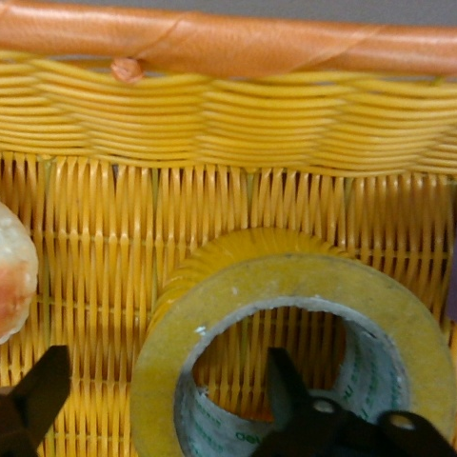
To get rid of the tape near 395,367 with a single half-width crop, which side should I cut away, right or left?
right

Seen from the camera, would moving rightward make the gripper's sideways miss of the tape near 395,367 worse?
no

